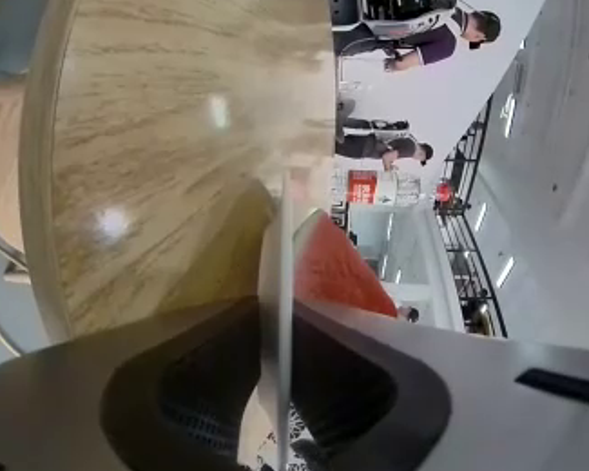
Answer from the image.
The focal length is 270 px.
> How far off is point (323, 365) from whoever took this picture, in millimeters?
89 mm.
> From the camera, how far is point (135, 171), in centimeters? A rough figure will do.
6 cm.
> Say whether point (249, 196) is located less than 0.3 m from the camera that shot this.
Yes.
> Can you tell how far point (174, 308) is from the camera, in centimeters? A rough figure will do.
10 cm.
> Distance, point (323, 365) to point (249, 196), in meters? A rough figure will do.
0.08 m.
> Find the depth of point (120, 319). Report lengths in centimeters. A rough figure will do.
8 cm.
